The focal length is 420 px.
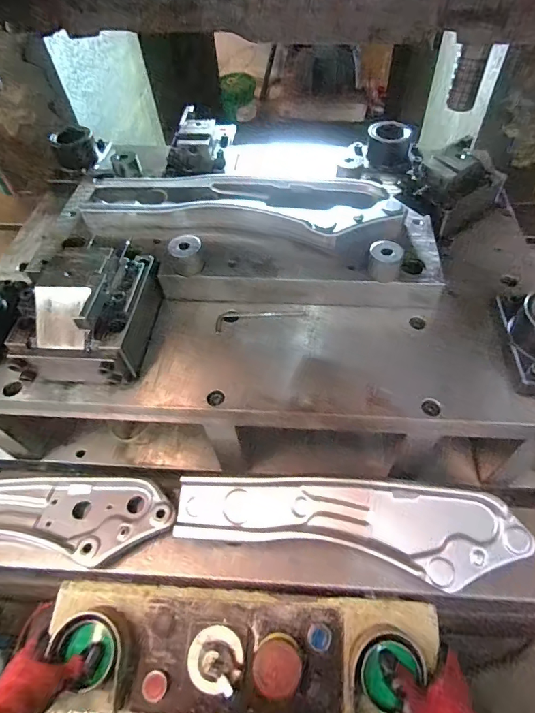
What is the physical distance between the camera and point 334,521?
1.819 feet

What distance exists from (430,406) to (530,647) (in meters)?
1.459

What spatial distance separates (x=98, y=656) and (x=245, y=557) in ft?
0.655

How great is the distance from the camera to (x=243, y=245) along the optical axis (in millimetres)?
544

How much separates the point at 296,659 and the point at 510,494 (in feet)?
1.271

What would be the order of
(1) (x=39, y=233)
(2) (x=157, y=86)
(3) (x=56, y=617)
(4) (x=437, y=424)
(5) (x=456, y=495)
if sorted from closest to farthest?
(4) (x=437, y=424) → (5) (x=456, y=495) → (3) (x=56, y=617) → (1) (x=39, y=233) → (2) (x=157, y=86)

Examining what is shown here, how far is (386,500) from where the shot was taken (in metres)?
0.557

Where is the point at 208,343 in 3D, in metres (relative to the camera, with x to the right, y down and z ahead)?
(-0.072, -0.021, 0.544)

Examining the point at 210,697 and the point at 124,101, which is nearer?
the point at 210,697

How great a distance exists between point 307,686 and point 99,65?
1.281 meters

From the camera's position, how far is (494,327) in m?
0.513

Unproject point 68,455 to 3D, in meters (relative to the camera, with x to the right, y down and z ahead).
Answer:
(-0.304, 0.146, 0.690)

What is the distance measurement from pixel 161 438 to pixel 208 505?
148 millimetres

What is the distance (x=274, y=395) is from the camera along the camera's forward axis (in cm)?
49.8

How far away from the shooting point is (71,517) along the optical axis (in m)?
0.635

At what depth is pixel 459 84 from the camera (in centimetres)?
33.1

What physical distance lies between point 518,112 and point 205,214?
73.0 cm

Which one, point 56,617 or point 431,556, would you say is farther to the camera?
point 56,617

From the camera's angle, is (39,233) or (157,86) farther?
(157,86)

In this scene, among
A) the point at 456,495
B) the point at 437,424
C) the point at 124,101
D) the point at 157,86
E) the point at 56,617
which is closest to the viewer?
the point at 437,424

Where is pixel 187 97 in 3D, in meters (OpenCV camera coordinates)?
(-0.358, -1.174, 1.826)

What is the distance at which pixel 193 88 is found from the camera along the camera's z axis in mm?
1833

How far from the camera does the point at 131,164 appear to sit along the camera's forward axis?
0.643 metres
